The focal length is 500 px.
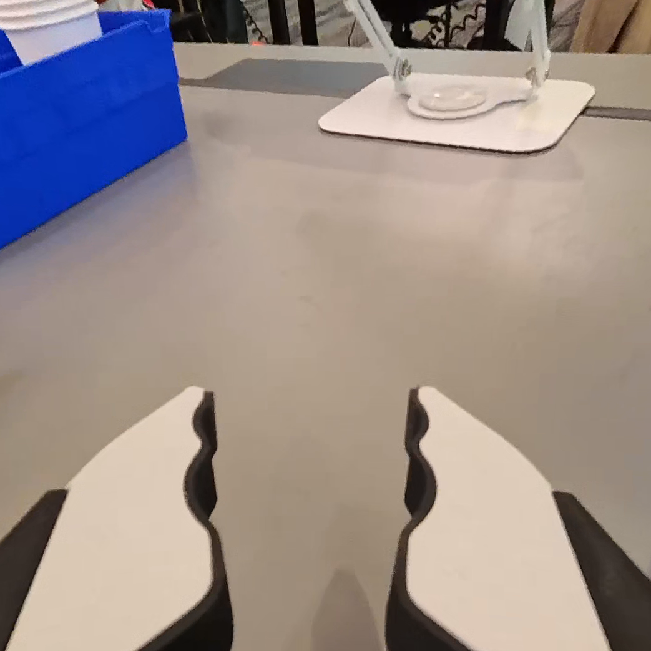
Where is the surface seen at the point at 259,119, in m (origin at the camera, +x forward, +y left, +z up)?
(0.593, 0.072, 0.208)

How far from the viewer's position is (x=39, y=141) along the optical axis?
16.81 inches

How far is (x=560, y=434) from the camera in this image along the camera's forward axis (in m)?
0.217

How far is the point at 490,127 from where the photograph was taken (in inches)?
19.20

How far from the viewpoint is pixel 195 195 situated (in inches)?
18.16

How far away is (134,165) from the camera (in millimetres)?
517

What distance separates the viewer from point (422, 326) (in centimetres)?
28.6

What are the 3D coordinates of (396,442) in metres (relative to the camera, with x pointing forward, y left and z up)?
(0.222, -0.032, -0.055)

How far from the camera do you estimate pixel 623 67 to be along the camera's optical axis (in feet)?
1.894

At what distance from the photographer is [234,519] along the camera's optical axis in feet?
0.647

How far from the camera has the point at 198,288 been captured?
1.125ft

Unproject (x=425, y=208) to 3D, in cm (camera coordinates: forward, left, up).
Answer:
(39.3, -7.2, 7.8)

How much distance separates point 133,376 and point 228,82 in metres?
0.553
